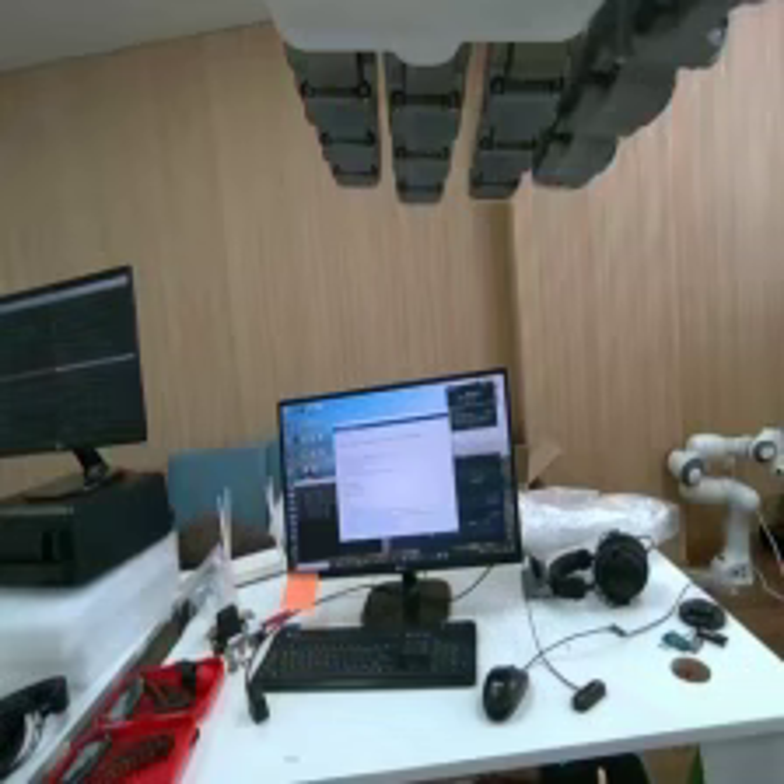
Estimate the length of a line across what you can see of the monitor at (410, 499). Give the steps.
Physical span ≈ 53.6 cm
Edges: (284, 511), (514, 490)
Span in the image = √((514 - 284)² + (511 - 490)²) = 231 px
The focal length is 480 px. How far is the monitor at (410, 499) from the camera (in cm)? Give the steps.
Distance from the camera = focal length · physical span / span in the image = 480 · 53.6 / 231 = 111.4 cm
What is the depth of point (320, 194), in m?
2.761
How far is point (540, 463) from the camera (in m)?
2.138
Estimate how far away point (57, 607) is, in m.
1.030
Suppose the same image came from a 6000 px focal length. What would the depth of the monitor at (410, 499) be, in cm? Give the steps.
Distance from the camera = focal length · physical span / span in the image = 6000 · 53.6 / 231 = 1392.2 cm
